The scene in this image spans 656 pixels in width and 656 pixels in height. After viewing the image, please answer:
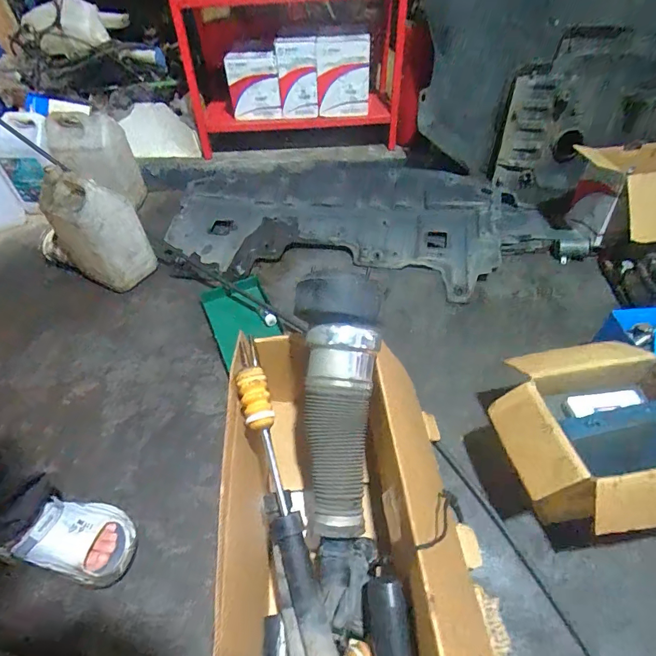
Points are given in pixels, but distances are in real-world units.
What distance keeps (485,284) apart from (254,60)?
1124 mm

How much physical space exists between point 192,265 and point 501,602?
1.209 m

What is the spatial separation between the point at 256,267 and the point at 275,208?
269 millimetres

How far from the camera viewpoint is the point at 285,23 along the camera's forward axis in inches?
56.18

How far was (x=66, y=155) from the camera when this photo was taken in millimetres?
1434

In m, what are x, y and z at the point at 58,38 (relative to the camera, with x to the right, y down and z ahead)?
(-1.047, -1.127, 1.551)

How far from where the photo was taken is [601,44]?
132.7 centimetres

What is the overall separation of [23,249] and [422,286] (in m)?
1.503

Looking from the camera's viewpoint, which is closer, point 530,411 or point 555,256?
point 530,411

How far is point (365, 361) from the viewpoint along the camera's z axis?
70.1cm

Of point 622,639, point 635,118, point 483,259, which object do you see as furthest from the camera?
point 635,118

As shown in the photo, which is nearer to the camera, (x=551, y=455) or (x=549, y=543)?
(x=551, y=455)

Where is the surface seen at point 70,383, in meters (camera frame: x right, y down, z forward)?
(-0.669, 0.144, 1.038)

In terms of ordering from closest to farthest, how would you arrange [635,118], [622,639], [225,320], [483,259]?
1. [622,639]
2. [225,320]
3. [483,259]
4. [635,118]

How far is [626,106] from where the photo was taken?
1.439 m

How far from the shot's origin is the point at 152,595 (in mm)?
737

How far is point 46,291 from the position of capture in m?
1.502

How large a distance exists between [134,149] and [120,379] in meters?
1.091

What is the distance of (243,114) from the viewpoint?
156.9cm

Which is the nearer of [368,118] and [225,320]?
[225,320]

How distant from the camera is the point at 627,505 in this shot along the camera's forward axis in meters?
0.630

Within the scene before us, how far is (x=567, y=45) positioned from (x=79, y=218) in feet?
5.362

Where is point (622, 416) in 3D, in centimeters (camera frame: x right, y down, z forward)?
(51.4, 15.5, 69.7)
